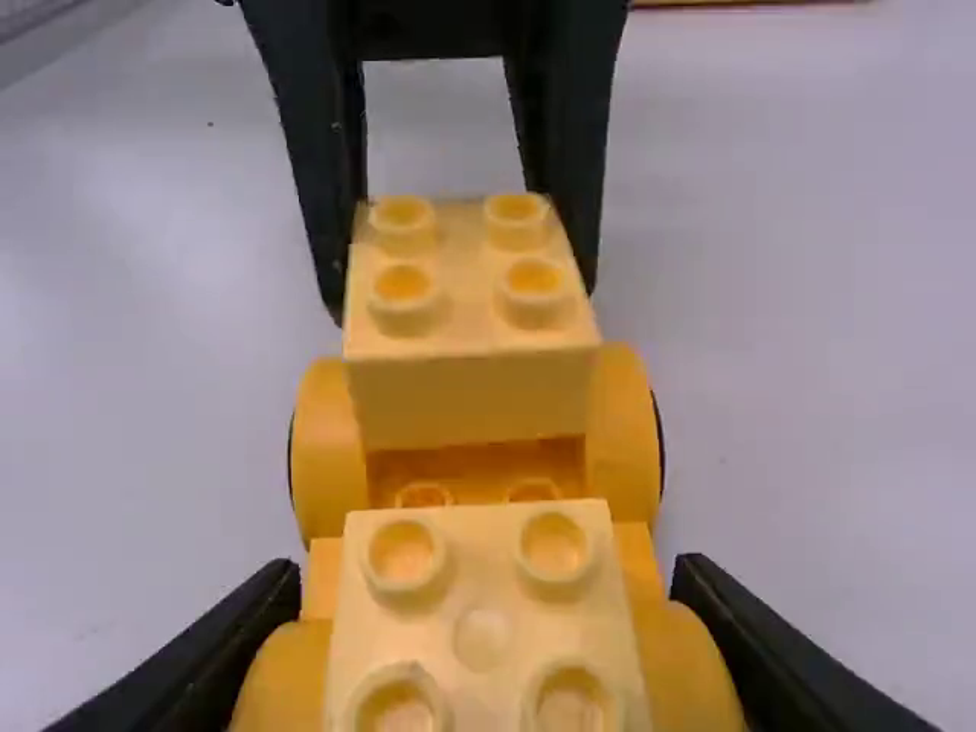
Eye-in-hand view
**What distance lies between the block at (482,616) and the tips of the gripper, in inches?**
That's about 1.3 in.

